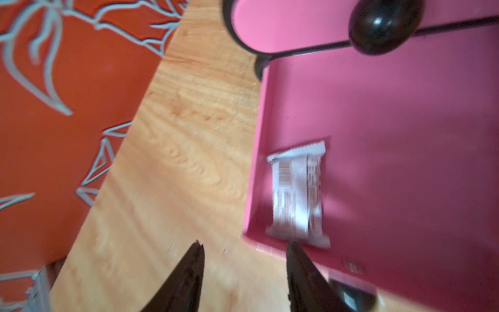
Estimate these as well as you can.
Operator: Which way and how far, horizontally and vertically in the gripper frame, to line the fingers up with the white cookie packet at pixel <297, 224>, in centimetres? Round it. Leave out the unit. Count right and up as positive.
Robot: 4, -3
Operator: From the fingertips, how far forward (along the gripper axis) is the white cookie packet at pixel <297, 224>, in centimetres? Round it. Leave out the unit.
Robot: 4
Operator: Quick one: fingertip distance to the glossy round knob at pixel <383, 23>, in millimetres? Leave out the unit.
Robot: 138
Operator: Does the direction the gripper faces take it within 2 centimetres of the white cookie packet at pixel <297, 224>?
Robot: No.
